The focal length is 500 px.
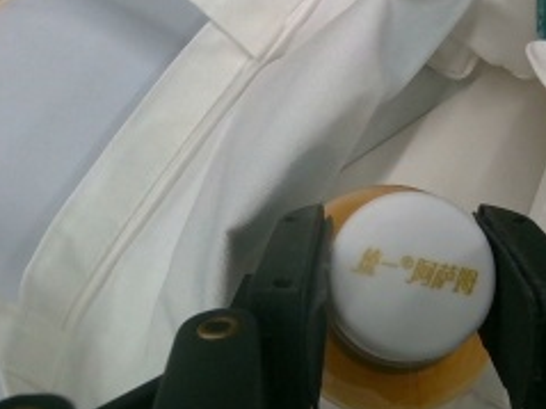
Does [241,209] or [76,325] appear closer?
[241,209]

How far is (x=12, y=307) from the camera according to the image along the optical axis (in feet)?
0.636

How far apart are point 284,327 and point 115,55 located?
0.267 m

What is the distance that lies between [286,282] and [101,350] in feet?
0.545

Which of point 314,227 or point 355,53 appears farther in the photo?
point 355,53

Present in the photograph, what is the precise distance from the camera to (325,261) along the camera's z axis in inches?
3.62

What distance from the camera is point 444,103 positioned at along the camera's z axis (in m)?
0.267

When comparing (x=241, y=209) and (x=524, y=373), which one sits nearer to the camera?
(x=524, y=373)

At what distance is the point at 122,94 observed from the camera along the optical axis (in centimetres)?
29.4

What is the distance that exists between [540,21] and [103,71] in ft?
0.757

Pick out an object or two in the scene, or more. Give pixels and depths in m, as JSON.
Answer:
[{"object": "white-capped bottle", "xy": [407, 273], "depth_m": 0.086}]

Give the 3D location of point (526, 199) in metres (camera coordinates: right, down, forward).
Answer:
(0.136, -0.003, 0.249)

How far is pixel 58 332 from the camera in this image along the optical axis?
0.696 feet

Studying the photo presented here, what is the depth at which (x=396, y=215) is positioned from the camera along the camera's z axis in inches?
3.52

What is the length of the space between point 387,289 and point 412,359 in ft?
0.044

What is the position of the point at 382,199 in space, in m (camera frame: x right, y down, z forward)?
(0.021, -0.001, 0.092)

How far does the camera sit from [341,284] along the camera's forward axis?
0.088 metres

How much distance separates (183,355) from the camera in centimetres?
6.7
